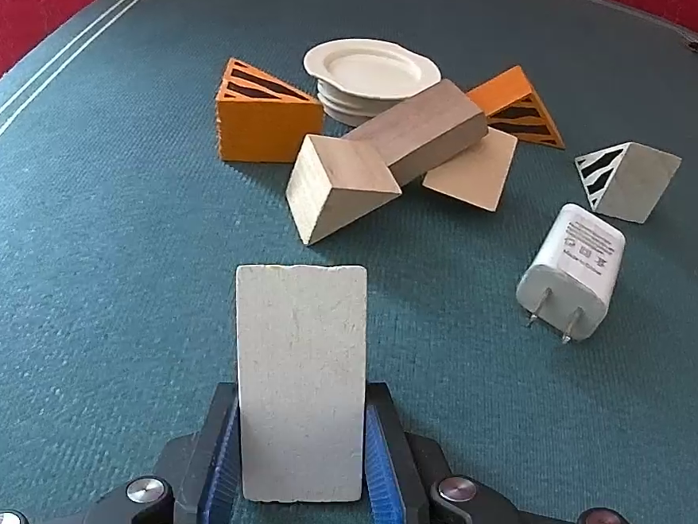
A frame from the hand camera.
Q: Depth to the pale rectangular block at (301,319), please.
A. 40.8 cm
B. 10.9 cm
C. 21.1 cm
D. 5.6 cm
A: B. 10.9 cm
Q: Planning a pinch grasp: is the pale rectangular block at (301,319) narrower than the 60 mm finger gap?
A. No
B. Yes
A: B. Yes
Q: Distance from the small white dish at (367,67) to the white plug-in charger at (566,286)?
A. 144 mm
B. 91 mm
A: A. 144 mm
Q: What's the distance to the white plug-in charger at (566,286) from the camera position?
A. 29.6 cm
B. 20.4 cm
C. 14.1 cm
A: C. 14.1 cm
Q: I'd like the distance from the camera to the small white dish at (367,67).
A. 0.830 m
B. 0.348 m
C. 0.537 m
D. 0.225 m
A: D. 0.225 m
